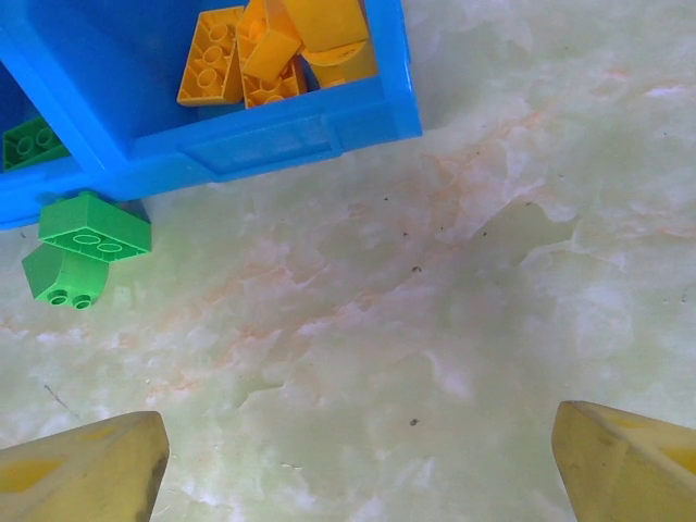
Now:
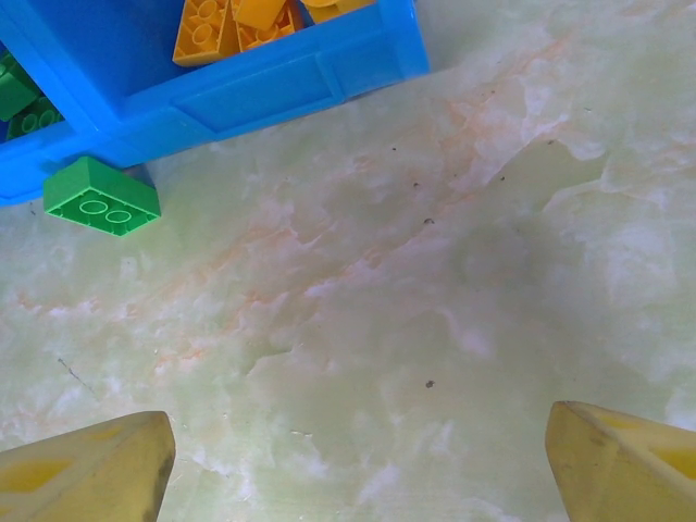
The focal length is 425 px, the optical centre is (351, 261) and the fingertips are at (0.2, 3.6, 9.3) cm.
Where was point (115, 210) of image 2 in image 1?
[107, 243]
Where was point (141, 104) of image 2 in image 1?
[149, 148]
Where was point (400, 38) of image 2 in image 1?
[398, 107]
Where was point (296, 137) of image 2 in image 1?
[293, 182]
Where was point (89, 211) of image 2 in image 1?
[82, 241]
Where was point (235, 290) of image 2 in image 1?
[229, 325]
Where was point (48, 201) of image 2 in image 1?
[43, 231]
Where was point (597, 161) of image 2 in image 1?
[568, 224]
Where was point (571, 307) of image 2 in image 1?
[543, 355]
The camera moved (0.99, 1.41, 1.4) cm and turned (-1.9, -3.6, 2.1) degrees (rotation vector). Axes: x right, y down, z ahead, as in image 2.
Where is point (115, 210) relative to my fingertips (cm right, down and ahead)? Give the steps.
Match in image 1: (107, 243)
Lens distortion: small
With the camera's turn undone = (107, 243) rotated by (1.9, 3.6, -2.1) degrees = (140, 238)
Parallax in y = 238 - 210 = 28 px
Pixels from centre = 238 - 261 = -23 px
Depth = (focal length * move down - pixels from centre * move ahead) / parallax = (425 * 1.41 - (-23) * 1.4) / 28 = (599.25 - (-32.2)) / 28 = 631.45 / 28 = 22.6 cm
Right of the camera = (x - centre x) * depth / focal length = (115 - 351) * 22.6 / 425 = -12.5 cm
Down from the camera = (y - centre y) * depth / focal length = (210 - 261) * 22.6 / 425 = -2.7 cm
Offset = (right, down, depth) - fingertips = (-12.5, -2.7, 22.6) - (0.2, 3.6, 9.3) = (-12.7, -6.3, 13.3) cm
Is that point where the fingertips would close? no
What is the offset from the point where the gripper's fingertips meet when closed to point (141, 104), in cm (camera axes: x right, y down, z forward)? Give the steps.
Match in image 1: (149, 148)
Lens distortion: small
With the camera's turn undone = (149, 148) rotated by (1.9, 3.6, -2.1) degrees = (175, 143)
Parallax in y = 143 - 104 = 39 px
Pixels from centre = 143 - 261 = -118 px
Depth = (focal length * move down - pixels from centre * move ahead) / parallax = (425 * 1.41 - (-118) * 1.4) / 39 = (599.25 - (-165.2)) / 39 = 764.45 / 39 = 19.6 cm
Right of the camera = (x - centre x) * depth / focal length = (141 - 351) * 19.6 / 425 = -9.7 cm
Down from the camera = (y - centre y) * depth / focal length = (104 - 261) * 19.6 / 425 = -7.2 cm
Offset = (right, down, depth) - fingertips = (-9.7, -7.2, 19.6) - (0.2, 3.6, 9.3) = (-9.9, -10.8, 10.3) cm
Is that point where the fingertips would close? no
